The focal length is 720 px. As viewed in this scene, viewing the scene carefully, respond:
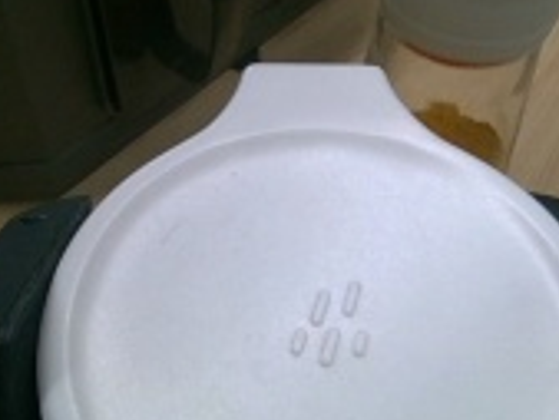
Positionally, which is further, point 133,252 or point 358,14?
point 358,14

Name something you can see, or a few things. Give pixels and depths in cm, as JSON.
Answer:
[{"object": "cap", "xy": [339, 358], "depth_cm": 7.9}]

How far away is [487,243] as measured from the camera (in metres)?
0.087

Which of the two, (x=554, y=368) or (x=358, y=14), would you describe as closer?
(x=554, y=368)

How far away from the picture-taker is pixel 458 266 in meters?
0.085

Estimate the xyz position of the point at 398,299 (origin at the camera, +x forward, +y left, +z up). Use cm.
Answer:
(8.3, -1.3, -1.0)

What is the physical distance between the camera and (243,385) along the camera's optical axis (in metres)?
0.076

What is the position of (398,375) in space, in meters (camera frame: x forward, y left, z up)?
(0.078, -0.012, -0.018)

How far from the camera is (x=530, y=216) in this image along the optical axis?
8.9 cm

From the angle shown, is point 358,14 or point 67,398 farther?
point 358,14

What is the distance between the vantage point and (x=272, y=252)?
0.280ft

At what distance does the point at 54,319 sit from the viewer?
0.079 metres

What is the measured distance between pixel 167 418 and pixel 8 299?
0.070 feet

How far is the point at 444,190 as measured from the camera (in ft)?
0.299

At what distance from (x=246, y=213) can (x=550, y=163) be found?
0.359 metres

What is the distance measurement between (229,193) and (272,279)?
0.013 m

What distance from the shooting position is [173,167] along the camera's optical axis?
0.301 feet

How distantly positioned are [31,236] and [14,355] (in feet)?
0.071
